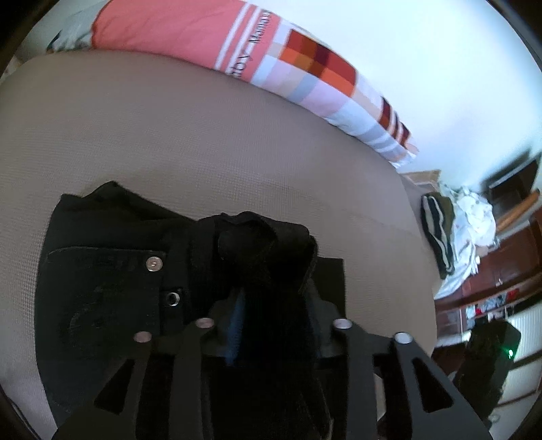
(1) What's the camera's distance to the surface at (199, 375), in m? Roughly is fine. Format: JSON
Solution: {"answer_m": 0.05}
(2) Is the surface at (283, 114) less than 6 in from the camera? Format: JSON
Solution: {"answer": false}
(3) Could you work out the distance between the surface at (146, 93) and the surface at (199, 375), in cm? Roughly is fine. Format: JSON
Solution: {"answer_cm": 32}
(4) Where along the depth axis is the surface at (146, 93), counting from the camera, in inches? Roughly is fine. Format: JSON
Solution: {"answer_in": 8}
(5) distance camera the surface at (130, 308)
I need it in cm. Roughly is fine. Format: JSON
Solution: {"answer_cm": 10}
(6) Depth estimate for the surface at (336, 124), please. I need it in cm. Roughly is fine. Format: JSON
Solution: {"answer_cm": 43}
